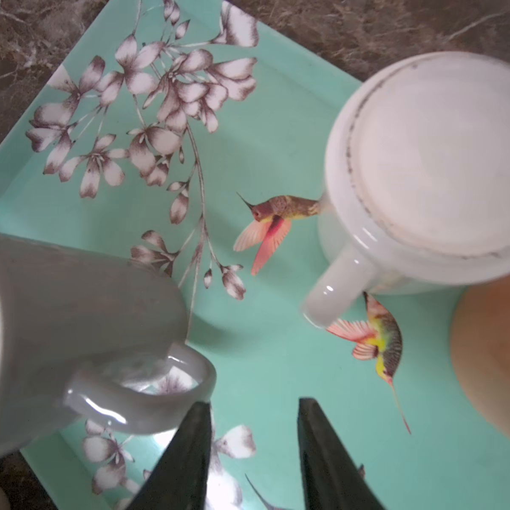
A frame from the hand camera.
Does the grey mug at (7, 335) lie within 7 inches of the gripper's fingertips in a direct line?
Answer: Yes
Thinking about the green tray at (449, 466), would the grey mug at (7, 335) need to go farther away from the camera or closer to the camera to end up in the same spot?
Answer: farther
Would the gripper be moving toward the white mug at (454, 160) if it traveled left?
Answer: No
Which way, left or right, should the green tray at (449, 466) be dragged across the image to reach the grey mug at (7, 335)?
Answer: left
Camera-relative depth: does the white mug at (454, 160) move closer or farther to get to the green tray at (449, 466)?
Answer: farther
